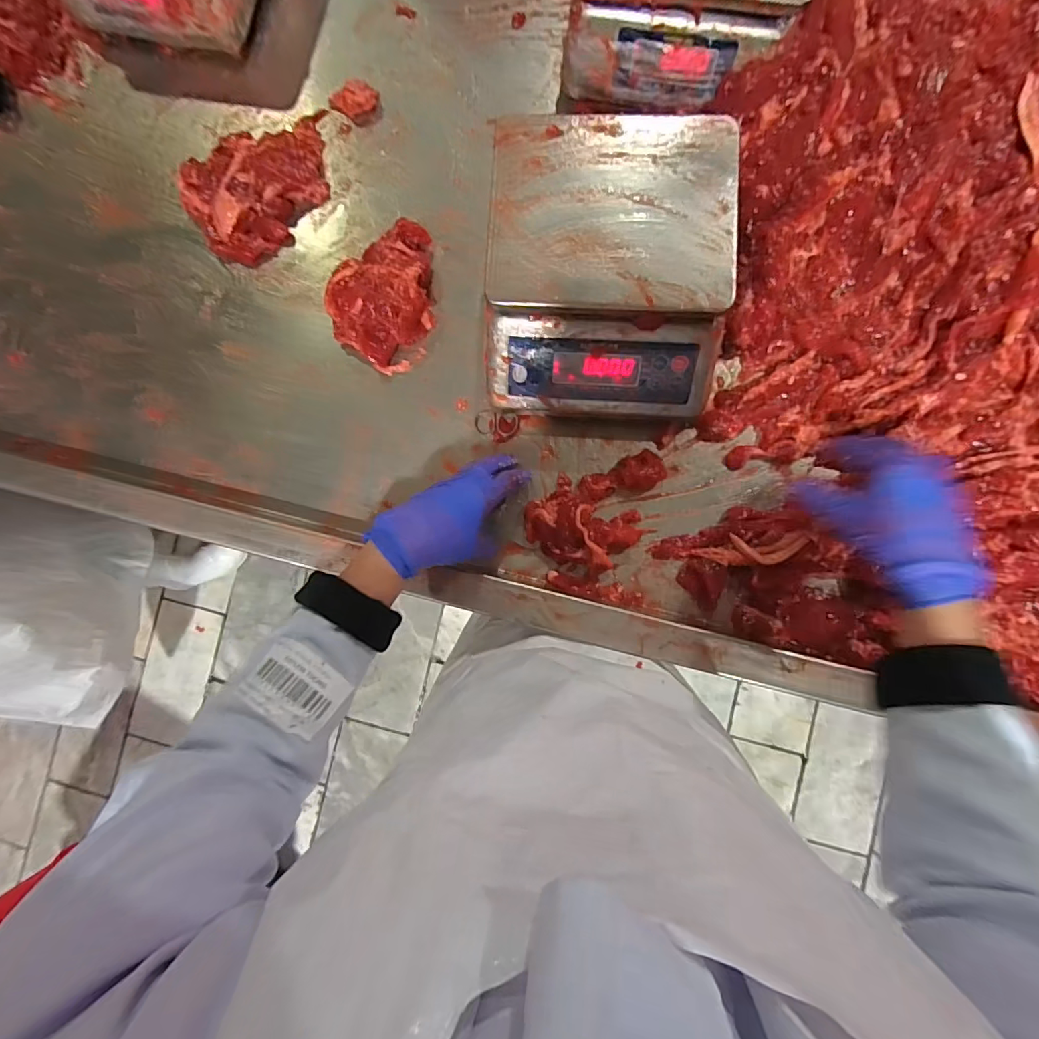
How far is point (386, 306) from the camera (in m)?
0.532
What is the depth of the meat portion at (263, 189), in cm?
58.1
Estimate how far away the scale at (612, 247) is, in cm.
50.2
